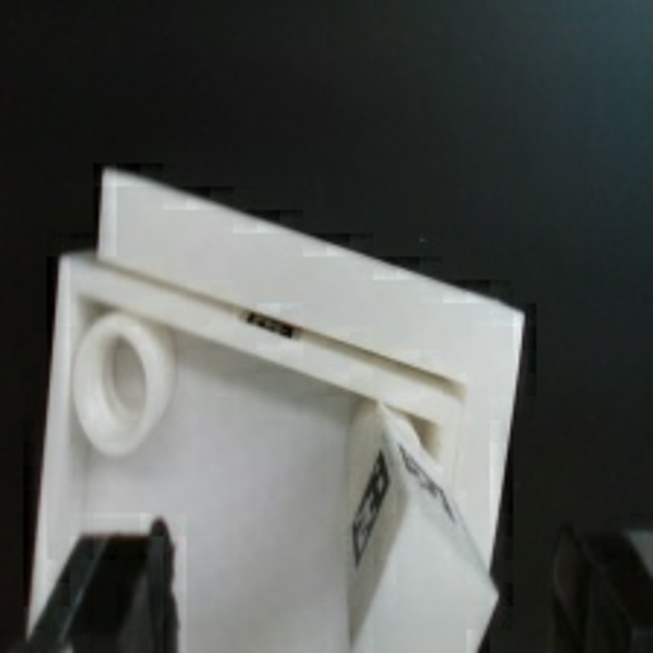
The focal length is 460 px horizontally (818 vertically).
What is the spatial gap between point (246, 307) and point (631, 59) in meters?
0.182

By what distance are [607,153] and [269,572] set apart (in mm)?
190

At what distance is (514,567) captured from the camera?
22.3 centimetres

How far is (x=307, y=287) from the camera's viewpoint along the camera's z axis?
183mm

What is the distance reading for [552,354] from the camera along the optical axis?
21.6cm

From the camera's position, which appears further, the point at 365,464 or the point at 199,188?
the point at 199,188

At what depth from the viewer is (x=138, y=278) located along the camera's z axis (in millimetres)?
184

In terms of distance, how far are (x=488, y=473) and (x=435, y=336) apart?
0.039 metres

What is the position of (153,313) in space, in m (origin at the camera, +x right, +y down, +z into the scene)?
(-0.071, -0.002, 0.184)

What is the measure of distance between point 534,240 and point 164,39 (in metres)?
0.174

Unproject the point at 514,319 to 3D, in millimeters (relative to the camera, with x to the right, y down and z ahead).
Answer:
(74, 0, 187)

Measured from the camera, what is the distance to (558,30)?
207 mm

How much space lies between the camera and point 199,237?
0.597 feet

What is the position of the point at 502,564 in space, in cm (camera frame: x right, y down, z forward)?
(8.3, 6.6, 22.2)

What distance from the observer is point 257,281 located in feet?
0.601

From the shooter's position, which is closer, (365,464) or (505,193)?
(365,464)

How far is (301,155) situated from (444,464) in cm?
9.8

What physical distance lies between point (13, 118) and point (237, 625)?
0.539 ft

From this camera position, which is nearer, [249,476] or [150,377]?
[150,377]

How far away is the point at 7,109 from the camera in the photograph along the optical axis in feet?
0.668

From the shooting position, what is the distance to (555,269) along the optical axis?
0.701ft
